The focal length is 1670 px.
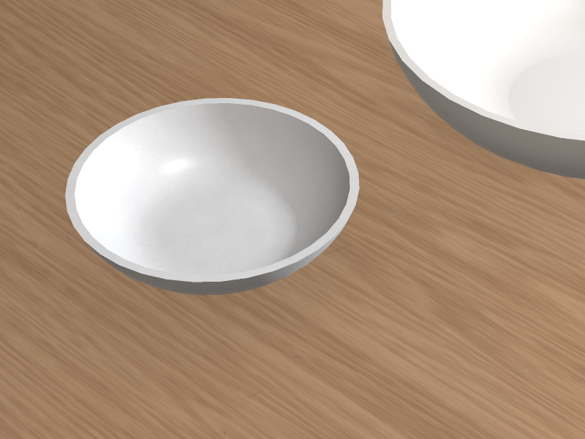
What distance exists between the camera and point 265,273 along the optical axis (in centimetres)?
50.2

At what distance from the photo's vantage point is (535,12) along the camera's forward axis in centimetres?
63.1

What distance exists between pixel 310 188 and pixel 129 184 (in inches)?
2.38

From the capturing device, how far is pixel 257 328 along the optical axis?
518 mm

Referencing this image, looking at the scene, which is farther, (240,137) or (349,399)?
(240,137)

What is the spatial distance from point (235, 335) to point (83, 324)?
0.157 ft

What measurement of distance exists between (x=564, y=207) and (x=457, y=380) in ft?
0.297

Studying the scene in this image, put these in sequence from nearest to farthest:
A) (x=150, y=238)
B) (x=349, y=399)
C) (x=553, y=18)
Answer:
(x=349, y=399) < (x=150, y=238) < (x=553, y=18)

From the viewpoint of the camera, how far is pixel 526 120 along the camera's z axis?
590 mm

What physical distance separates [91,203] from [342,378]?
0.344 feet

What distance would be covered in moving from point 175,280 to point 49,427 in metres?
0.057

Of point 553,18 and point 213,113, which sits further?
point 553,18

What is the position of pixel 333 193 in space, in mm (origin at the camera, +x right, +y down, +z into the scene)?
(13, -8, 545)

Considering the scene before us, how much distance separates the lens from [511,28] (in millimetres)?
627

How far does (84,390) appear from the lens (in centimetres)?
49.9

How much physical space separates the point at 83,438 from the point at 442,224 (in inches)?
5.69

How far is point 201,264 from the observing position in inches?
21.06

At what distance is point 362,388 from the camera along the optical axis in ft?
1.629

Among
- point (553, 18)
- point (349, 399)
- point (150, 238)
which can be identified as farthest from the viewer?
point (553, 18)

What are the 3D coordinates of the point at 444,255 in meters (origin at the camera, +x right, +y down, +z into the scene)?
(0.049, 0.012, 0.542)

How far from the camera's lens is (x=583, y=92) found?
1.976 feet

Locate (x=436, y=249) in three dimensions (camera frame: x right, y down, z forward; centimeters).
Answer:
(4.7, 1.0, 54.4)
